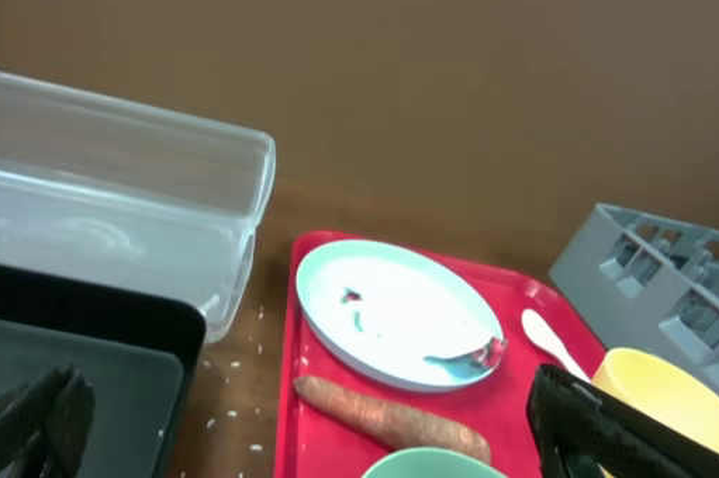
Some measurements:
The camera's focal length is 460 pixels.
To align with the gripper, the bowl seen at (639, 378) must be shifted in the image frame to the left.
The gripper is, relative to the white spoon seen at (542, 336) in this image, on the left.
